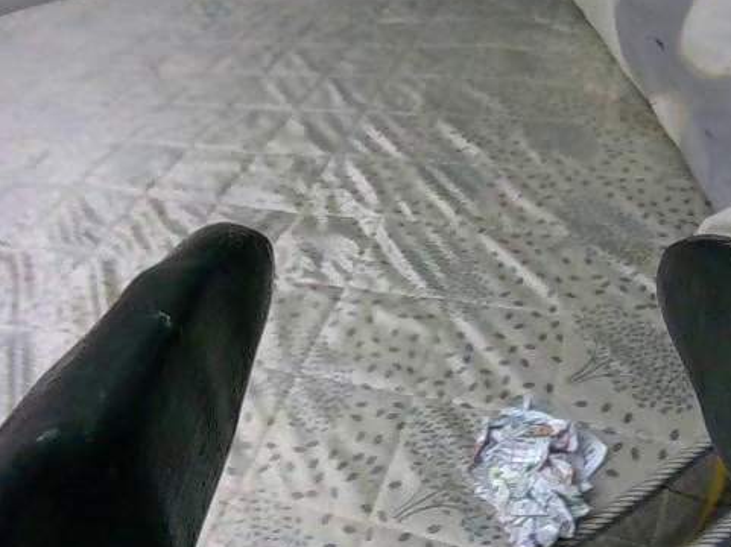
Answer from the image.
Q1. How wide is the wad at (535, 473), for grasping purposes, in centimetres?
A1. 7.2 centimetres.

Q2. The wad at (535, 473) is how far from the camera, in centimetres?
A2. 39.0 centimetres.

